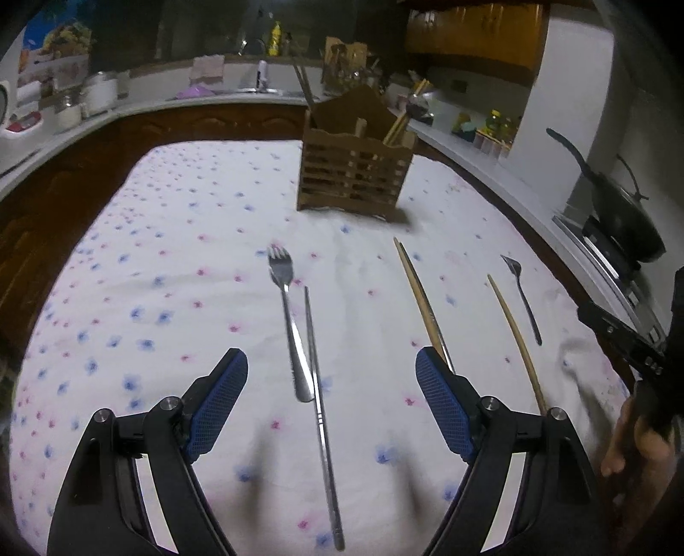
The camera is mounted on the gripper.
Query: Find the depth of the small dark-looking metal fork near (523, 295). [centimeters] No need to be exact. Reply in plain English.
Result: The range from the camera to the small dark-looking metal fork near (523, 295) is 32 centimeters.
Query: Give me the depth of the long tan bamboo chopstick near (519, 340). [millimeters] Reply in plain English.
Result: The long tan bamboo chopstick near (519, 340) appears at a camera distance of 252 millimeters.
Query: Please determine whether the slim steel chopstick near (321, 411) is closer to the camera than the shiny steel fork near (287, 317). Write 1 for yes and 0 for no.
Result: 1
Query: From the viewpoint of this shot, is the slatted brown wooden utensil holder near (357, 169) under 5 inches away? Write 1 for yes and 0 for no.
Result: 0
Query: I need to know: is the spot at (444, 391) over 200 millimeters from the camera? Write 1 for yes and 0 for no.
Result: 0
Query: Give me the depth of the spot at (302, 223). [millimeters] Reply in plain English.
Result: The camera is separated from the spot at (302, 223) by 332 millimeters.
